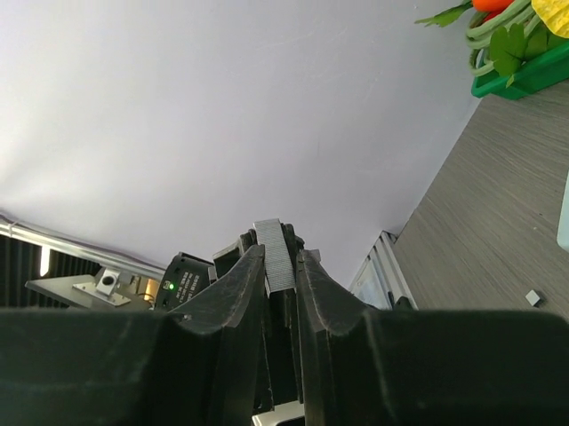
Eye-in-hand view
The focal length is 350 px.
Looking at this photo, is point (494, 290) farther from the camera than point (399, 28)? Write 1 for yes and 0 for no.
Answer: 0
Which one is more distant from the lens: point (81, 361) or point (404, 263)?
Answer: point (404, 263)
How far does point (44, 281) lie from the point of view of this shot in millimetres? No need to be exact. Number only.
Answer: 737
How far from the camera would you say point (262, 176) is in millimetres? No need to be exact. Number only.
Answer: 743
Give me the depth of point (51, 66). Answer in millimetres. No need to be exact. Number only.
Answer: 646
